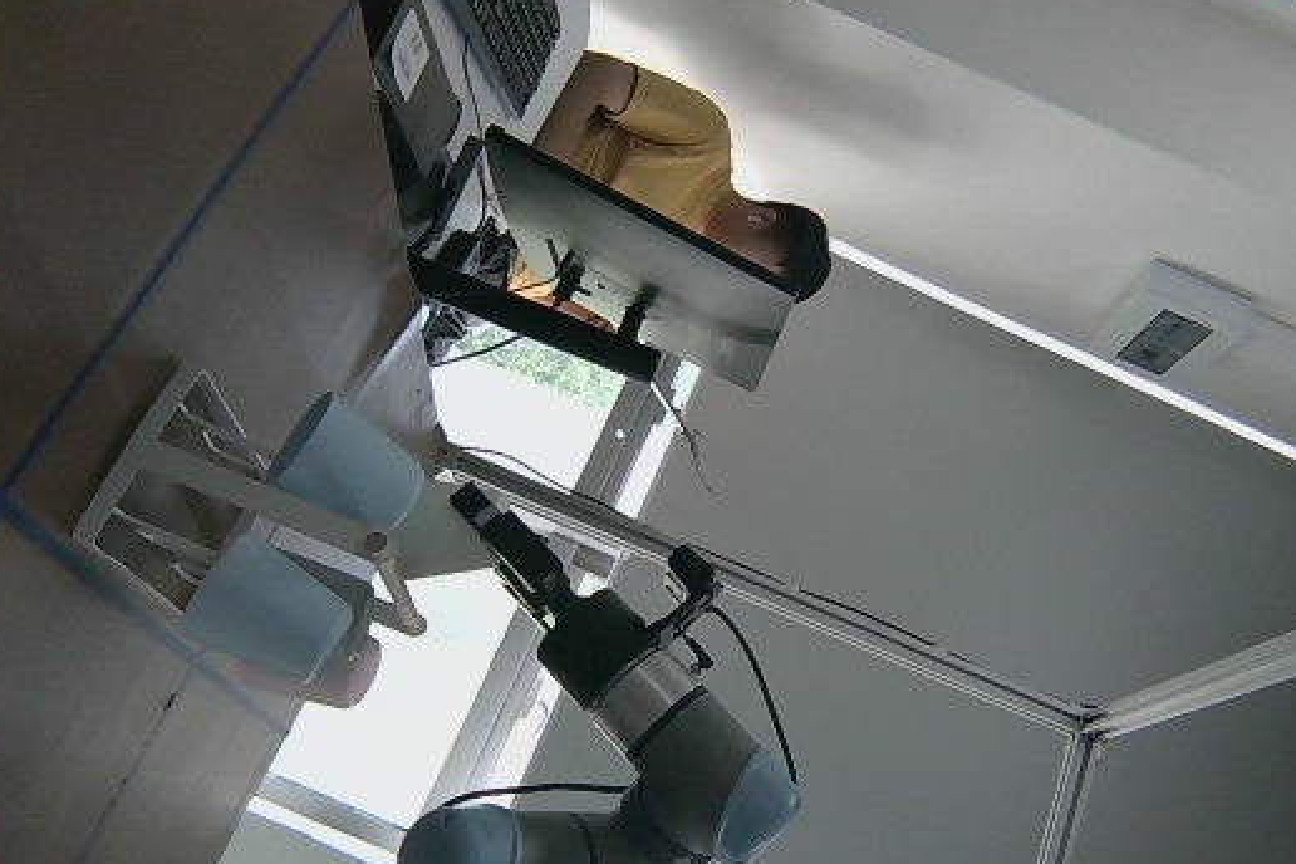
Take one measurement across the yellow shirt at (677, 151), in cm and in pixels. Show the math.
Real span ≈ 27.2 cm
Edges: (601, 113), (729, 177)
Apparent span = sqrt((729 - 601)^2 + (177 - 113)^2) = 143 px
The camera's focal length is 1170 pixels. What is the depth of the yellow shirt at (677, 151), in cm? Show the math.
Distance from the camera = focal length * real span / apparent span = 1170 * 27.2 / 143 = 222.5 cm
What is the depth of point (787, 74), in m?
2.499
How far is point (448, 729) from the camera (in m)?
2.722
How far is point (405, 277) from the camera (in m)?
1.102
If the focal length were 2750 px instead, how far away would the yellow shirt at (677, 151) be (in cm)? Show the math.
Distance from the camera = focal length * real span / apparent span = 2750 * 27.2 / 143 = 523.1 cm
